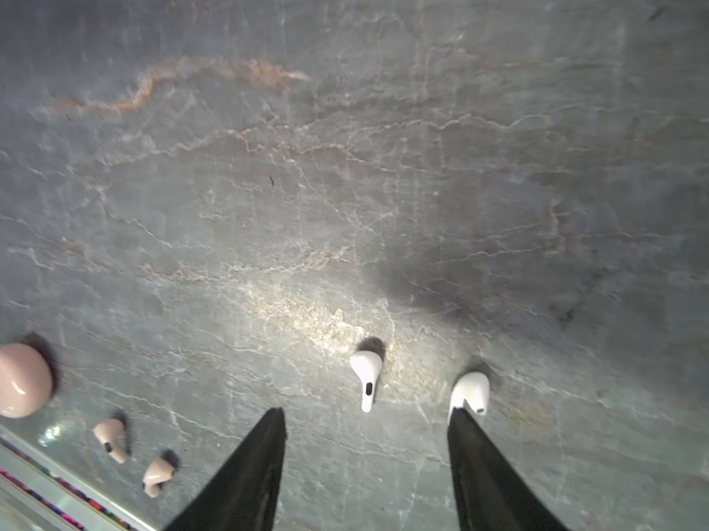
Which is more close to camera, the table at (350, 184) or the pink case at (14, 379)?
table

Quick sanity check: point (636, 71) more than 6 centimetres out from the camera? Return a boolean.
True

Point (401, 371) — depth? I need it in cm. Digits only.
16

Estimate the camera's range to point (323, 449). I need it in cm. Digits only.
18

Estimate how far from the lens point (369, 190) is. I need it in cm. Digits only.
14

How far away from the viewer does point (556, 106) sit? I need it in cm. Digits only.
12

Tell me the distance from the viewpoint to point (436, 258). I need it in cm. Digits only.
14

Estimate depth: point (493, 312). I need it in cm. Digits only.
14

